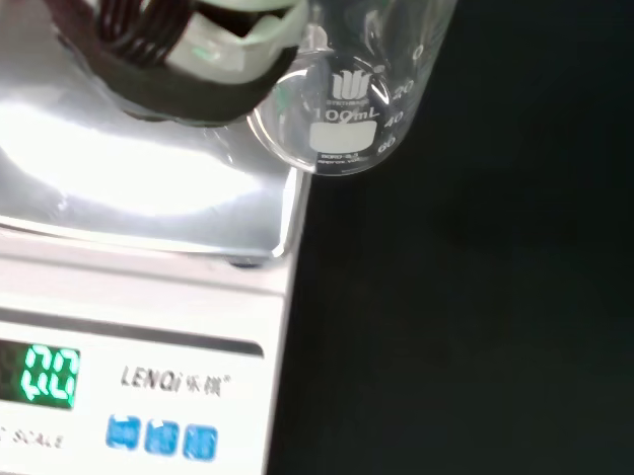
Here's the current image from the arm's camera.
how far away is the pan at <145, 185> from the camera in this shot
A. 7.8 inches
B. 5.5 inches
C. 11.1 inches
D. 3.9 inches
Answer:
C. 11.1 inches
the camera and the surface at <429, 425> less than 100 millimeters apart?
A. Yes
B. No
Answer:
B. No
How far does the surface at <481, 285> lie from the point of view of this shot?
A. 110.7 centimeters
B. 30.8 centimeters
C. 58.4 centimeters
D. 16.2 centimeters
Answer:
B. 30.8 centimeters
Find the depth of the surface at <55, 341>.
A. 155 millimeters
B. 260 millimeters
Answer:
B. 260 millimeters
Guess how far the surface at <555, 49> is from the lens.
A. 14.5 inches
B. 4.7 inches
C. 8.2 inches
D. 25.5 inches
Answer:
A. 14.5 inches
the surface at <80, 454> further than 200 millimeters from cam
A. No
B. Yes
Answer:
B. Yes
